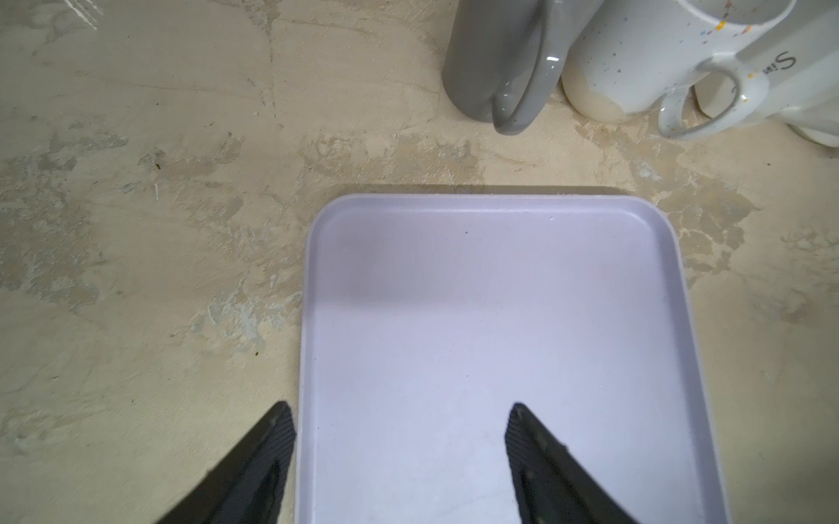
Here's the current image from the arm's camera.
If the speckled white mug at (648,48) and the grey mug at (511,40) exchange spots in this image, where does the speckled white mug at (648,48) sit relative to the grey mug at (511,40), left or right? Answer in JSON. Answer: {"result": "left"}
Suppose the picture were reflected as in a mirror. Where would the gripper sit relative to the grey mug at (511,40), left or right? Answer in JSON. Answer: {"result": "right"}
Camera's-eye view: which sideways move, right or left, would risk hitting the speckled white mug at (648,48)? Answer in JSON. Answer: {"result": "right"}
